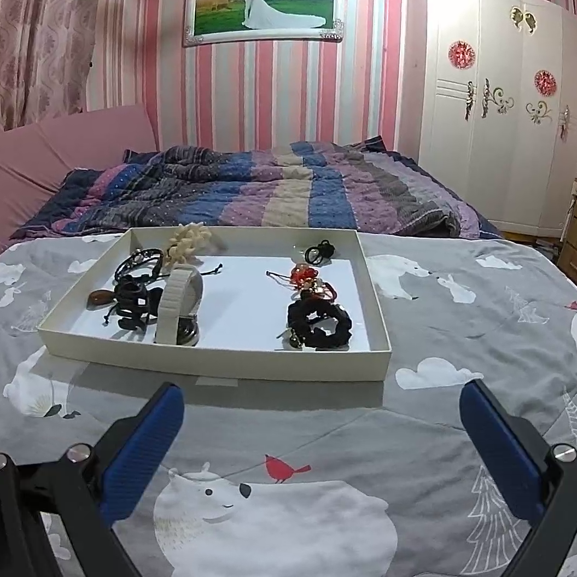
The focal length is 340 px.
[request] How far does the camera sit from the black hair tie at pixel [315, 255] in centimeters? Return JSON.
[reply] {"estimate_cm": 43.7}
